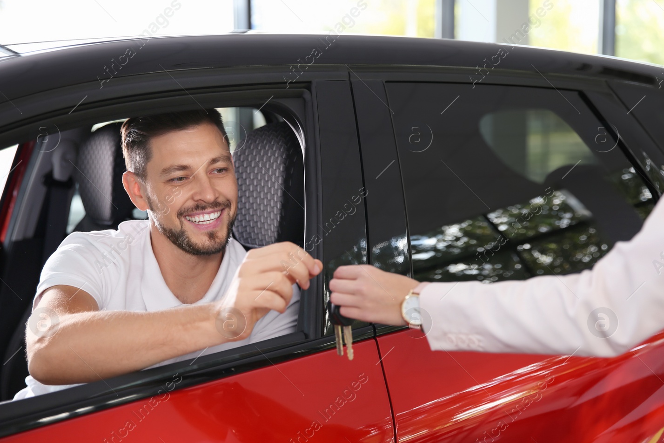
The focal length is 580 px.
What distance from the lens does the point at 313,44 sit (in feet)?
3.70

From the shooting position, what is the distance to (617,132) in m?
1.42

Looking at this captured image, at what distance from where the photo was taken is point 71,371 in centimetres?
94

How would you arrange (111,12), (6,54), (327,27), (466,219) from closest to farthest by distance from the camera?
(6,54), (466,219), (111,12), (327,27)

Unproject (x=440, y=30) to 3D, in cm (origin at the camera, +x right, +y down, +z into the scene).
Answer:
(103, -180, 551)

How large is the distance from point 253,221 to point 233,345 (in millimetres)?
417

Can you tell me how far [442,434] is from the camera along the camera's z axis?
3.37ft

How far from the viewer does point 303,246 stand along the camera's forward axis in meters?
1.08

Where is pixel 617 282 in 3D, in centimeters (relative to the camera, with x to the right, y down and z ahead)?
(39, 8, 80)

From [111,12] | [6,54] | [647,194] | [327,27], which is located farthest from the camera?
[327,27]

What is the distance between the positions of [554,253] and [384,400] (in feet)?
1.81

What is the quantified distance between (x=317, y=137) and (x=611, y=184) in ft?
2.58

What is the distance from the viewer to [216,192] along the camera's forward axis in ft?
4.18

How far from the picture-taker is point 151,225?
4.64ft

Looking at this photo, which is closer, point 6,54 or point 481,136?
point 6,54

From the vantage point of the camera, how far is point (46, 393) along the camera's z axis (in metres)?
0.84

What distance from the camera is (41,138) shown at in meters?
0.96

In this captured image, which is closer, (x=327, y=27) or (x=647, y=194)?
(x=647, y=194)

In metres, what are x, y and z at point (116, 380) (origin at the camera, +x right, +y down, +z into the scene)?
(-0.33, 0.24, 0.88)

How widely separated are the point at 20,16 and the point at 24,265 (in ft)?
7.24

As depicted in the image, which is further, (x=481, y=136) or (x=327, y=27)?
(x=327, y=27)

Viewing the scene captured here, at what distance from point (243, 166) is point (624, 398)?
3.20 ft

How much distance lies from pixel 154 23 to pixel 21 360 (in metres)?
1.10
